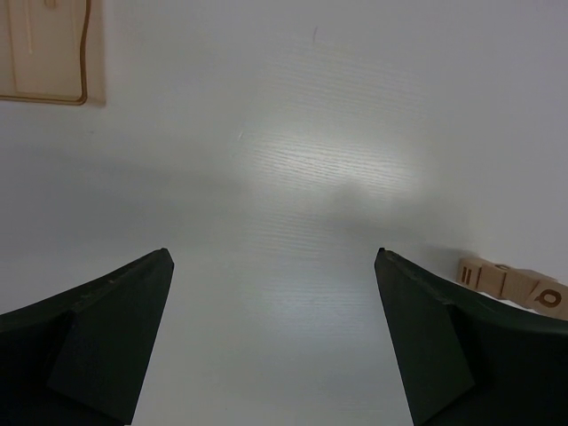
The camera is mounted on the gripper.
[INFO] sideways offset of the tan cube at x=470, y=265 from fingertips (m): right 0.21
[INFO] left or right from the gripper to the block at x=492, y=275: right
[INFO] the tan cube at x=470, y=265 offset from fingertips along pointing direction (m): 0.12
